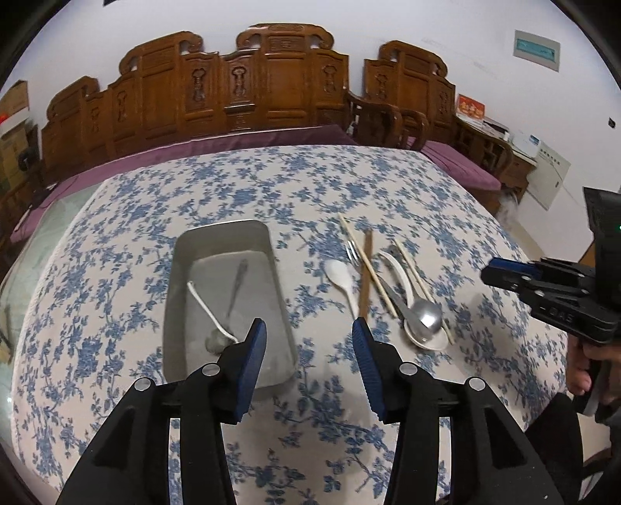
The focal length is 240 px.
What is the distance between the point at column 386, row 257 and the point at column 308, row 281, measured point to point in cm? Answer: About 11.5 centimeters
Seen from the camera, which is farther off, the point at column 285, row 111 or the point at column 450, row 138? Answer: The point at column 450, row 138
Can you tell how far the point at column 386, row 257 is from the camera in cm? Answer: About 32.2 centimeters
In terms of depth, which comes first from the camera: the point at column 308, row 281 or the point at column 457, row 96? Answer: The point at column 308, row 281
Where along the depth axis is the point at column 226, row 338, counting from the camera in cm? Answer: About 23.5 centimeters
